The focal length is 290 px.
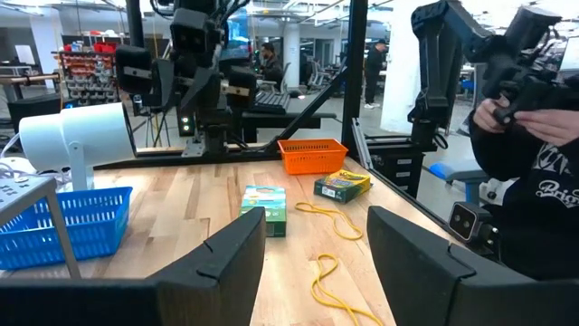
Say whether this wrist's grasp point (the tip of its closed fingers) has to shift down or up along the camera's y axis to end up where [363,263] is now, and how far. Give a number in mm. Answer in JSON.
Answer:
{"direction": "down", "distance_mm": 109}

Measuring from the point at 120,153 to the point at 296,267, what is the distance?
1.238 feet

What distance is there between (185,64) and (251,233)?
38.0 cm

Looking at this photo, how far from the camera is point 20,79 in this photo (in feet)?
11.937

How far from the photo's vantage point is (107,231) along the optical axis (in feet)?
1.215

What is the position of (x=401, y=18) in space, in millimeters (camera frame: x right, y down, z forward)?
(1201, -1618, 3198)

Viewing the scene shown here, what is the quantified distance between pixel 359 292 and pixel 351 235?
11.8cm

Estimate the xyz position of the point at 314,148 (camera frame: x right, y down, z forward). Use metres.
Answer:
(0.058, -0.044, 0.765)

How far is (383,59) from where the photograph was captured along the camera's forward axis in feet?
11.966

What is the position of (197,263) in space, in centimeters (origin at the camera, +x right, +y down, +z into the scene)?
(-2.0, 2.1, 6.3)

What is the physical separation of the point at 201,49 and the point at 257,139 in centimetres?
77.1

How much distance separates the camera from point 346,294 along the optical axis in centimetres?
33.0

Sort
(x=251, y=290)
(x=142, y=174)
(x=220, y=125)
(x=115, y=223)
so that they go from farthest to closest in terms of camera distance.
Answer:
(x=220, y=125) → (x=142, y=174) → (x=115, y=223) → (x=251, y=290)

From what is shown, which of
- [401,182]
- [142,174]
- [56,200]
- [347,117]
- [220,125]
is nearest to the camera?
[56,200]

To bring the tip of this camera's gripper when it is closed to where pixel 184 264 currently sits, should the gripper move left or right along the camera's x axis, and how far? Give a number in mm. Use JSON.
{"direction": "left", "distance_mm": 33}

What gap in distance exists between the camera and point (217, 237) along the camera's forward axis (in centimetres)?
7.7

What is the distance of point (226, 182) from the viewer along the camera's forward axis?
0.639 metres

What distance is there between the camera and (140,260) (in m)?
0.383

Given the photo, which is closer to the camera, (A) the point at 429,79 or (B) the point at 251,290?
(B) the point at 251,290

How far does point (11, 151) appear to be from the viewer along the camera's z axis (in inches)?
24.52

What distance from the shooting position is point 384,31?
372.9 centimetres

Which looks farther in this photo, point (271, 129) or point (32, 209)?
point (271, 129)

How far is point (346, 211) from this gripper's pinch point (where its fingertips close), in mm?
422

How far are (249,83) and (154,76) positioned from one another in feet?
0.414

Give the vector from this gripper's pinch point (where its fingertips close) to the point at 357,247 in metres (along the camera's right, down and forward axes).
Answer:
(0.084, 0.097, 0.307)

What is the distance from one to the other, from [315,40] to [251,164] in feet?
10.782

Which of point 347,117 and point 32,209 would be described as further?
point 347,117
